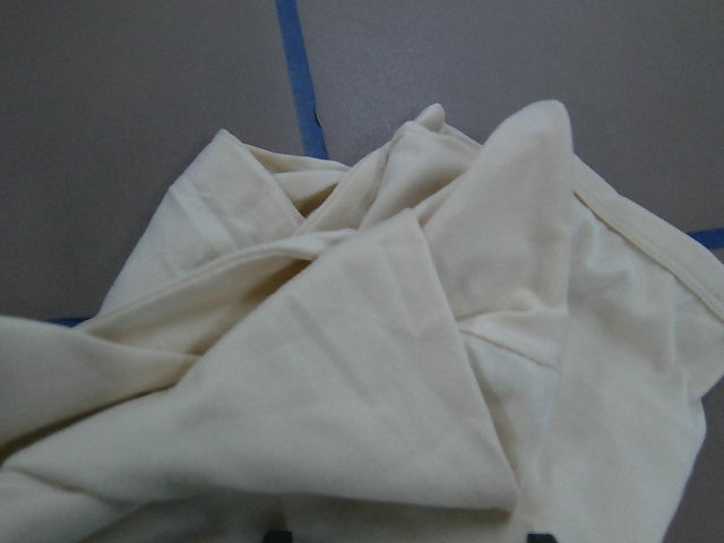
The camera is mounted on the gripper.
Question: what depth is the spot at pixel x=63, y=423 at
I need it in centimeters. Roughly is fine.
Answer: 17 centimeters

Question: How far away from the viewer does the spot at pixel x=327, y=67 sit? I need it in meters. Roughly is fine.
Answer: 0.25 meters

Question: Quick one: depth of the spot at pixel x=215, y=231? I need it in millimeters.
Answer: 191 millimeters

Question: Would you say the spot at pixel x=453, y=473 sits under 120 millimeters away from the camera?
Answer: No

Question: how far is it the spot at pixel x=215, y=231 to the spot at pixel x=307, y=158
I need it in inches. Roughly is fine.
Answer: 2 inches

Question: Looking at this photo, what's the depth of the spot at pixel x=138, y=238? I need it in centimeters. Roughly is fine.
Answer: 20 centimeters

